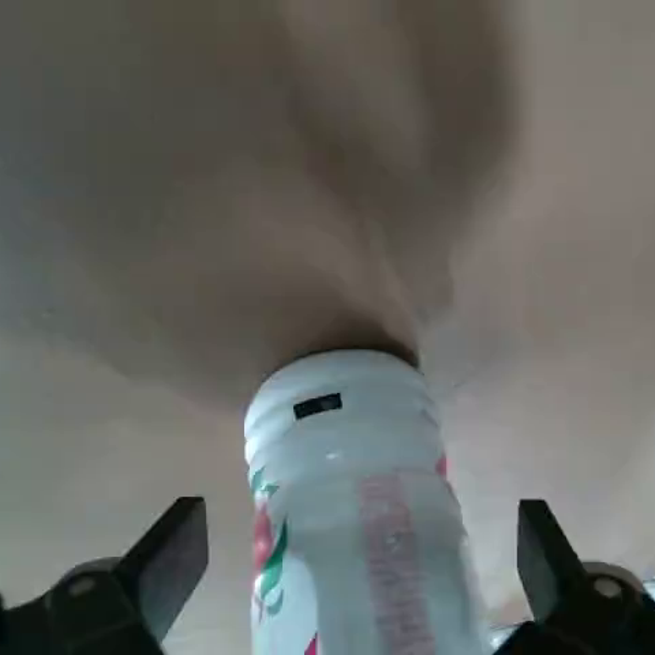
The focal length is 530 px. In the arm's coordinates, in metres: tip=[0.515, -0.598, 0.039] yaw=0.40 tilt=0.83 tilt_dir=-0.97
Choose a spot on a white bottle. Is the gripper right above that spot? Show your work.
White bottle: pixel (362, 566)
Going straight down, the gripper lands at: (344, 382)
Offset right in the picture ≈ -0.003 m
Offset up in the picture ≈ 0.021 m (measured in the arm's xy plane; from this camera angle, the point appears below the landing spot)
Picture right, in the arm's axes = (cos(yaw), sin(yaw)) = (cos(0.40), sin(0.40)) = (0.921, 0.389)
Picture up, in the arm's axes = (-sin(yaw), cos(yaw)) = (-0.389, 0.921)
Move = offset right × picture right + offset up × picture up = -0.003 × (0.921, 0.389) + 0.021 × (-0.389, 0.921) = (-0.011, 0.018) m
New position = tip + move = (0.515, -0.598) + (-0.011, 0.018) = (0.504, -0.580) m
Length of the move = √((-0.011)² + 0.018²) = 0.021 m
Lined up (within 0.02 m)? 0.021 ≥ 0.02, so no
